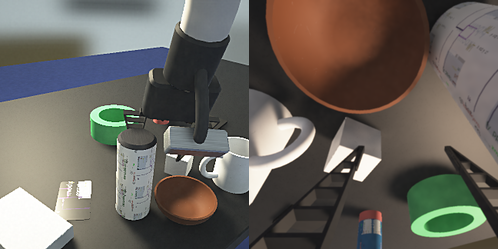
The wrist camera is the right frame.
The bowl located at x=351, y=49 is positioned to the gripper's left.
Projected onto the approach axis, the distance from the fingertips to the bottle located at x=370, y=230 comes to 0.08 m.
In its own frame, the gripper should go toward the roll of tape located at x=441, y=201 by 0.05 m right and 0.10 m down.
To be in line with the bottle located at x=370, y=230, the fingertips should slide 0.05 m left.
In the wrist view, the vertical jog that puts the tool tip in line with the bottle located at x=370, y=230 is 0.20 m down.
